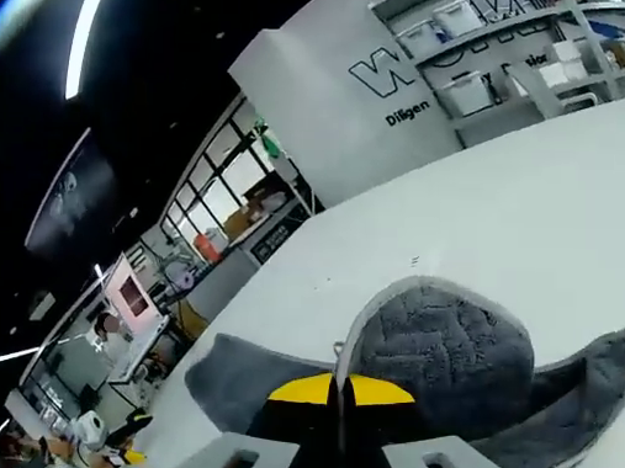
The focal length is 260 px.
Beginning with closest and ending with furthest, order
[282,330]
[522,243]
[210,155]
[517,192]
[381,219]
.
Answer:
[522,243], [517,192], [282,330], [381,219], [210,155]

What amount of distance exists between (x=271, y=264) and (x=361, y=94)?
194.9 cm

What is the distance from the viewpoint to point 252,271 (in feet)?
7.447

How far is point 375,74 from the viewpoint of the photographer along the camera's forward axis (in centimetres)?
199.1

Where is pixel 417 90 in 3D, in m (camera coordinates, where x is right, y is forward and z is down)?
(0.880, 1.905, -1.290)

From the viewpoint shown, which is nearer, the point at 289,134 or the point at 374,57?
the point at 374,57

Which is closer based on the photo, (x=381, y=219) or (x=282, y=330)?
(x=282, y=330)

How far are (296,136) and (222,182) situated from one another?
2.358 m

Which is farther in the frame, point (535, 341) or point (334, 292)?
point (334, 292)

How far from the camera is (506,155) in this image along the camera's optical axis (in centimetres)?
48.4

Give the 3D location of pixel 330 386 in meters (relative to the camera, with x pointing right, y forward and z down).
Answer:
(0.006, 0.096, 0.064)

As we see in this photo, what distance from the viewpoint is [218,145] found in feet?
13.494

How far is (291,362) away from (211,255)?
7.511ft

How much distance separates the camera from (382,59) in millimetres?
1884

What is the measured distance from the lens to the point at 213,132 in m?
3.906

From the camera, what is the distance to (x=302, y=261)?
2.499 ft

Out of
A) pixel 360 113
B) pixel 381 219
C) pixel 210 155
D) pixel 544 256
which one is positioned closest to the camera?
pixel 544 256

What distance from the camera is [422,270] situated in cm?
36.3

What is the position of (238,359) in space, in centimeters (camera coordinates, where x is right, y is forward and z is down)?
(-13.3, 39.9, 21.2)

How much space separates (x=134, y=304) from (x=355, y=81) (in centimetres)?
237.9

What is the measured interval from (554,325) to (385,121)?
7.871 feet

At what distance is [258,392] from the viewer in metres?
0.286

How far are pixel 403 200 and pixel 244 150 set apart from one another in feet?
12.355
